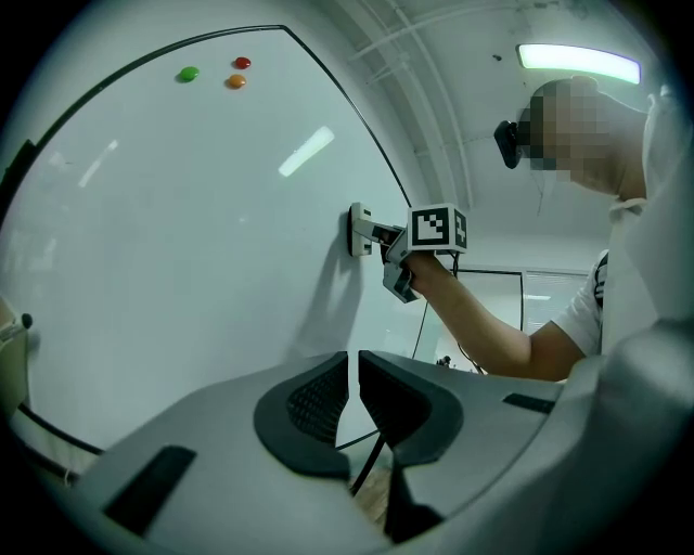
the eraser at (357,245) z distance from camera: 332 mm.
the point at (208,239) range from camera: 163 mm.
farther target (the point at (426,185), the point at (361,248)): The point at (426,185).
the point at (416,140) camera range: 1629 mm.
